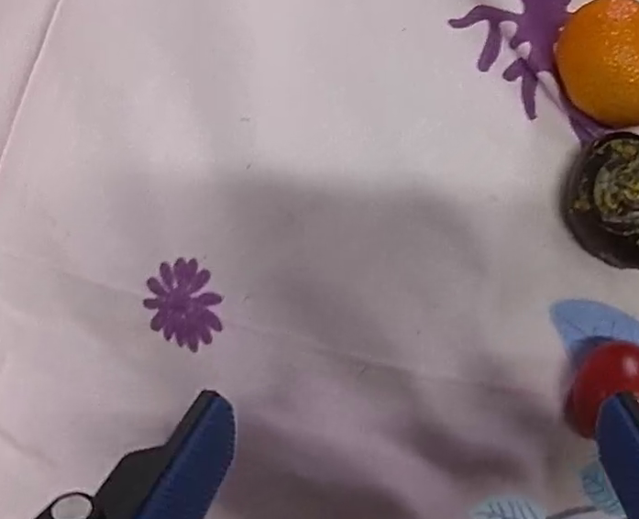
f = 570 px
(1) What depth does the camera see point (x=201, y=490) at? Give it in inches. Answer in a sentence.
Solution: The camera sees point (x=201, y=490) at a depth of 3.9 in.
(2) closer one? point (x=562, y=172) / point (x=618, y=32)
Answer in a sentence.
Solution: Of point (x=562, y=172) and point (x=618, y=32), the shallower in depth is point (x=618, y=32).
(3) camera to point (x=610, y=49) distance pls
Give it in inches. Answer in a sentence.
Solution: Along the camera's viewing axis, point (x=610, y=49) is 5.7 in out.
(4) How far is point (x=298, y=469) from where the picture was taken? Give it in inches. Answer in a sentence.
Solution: From the viewpoint of this photo, point (x=298, y=469) is 6.2 in away.
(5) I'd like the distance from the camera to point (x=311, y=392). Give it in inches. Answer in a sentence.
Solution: Seen from the camera, point (x=311, y=392) lies at a depth of 6.4 in.
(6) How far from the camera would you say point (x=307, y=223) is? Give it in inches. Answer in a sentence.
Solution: Judging by eye, point (x=307, y=223) is 6.7 in from the camera.
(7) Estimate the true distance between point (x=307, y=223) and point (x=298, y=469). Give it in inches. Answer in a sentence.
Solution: The segment joining point (x=307, y=223) and point (x=298, y=469) has a length of 2.9 in.
